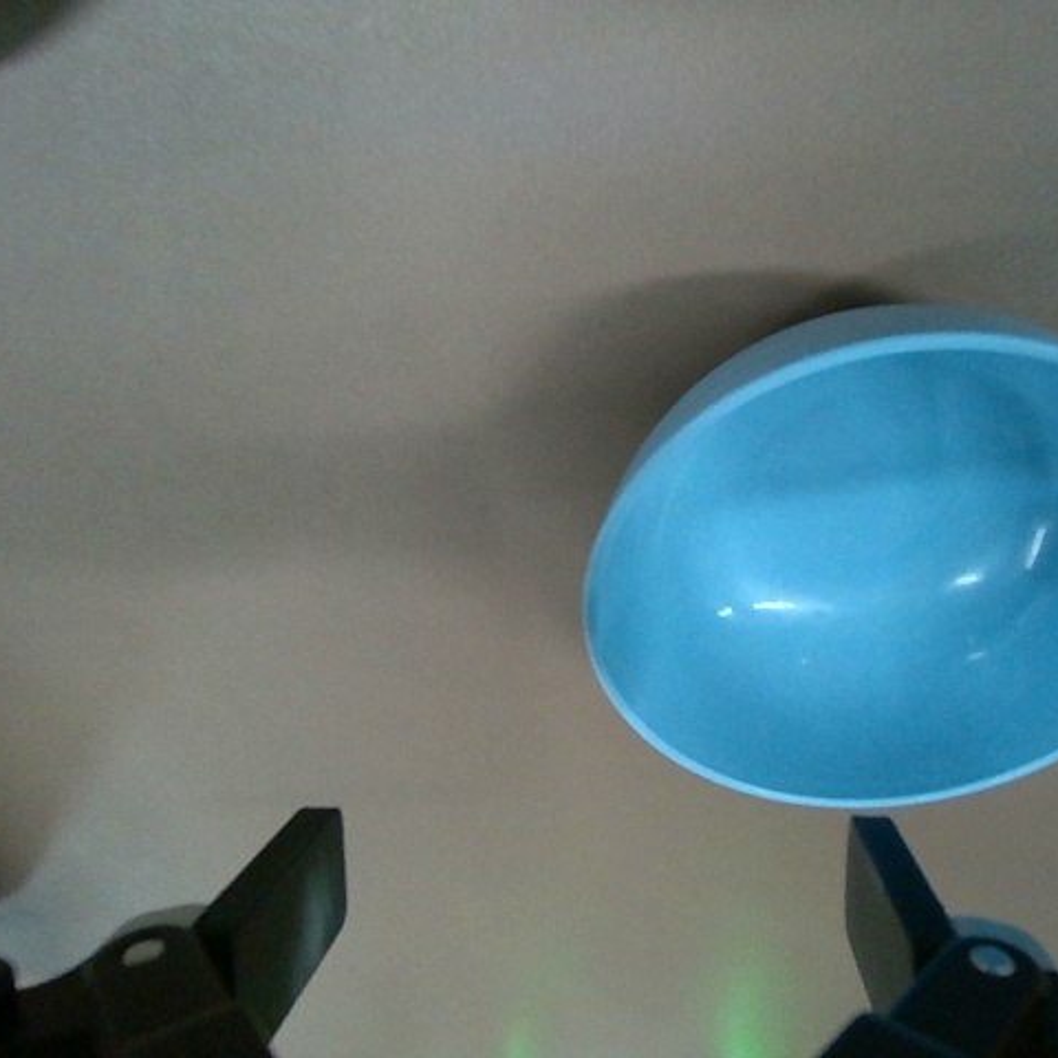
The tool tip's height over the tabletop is 10.2 cm.
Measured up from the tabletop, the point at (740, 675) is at 3.0 cm.
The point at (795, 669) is 2.6 cm above the tabletop.
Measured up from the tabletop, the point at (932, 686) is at 3.1 cm.
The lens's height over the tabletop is 19.3 cm.
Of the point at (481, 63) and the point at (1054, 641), the point at (481, 63) is lower.
